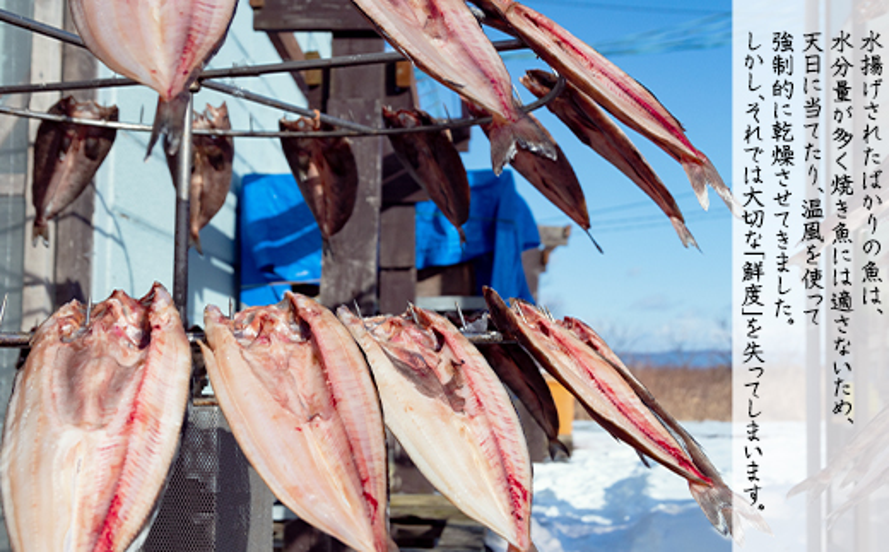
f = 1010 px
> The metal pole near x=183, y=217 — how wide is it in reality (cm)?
1.6 centimeters
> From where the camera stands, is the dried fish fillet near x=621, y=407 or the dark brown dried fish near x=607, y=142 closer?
The dried fish fillet
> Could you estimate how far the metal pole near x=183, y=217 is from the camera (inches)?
53.1 inches
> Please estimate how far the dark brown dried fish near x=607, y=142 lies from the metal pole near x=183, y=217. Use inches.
22.3 inches
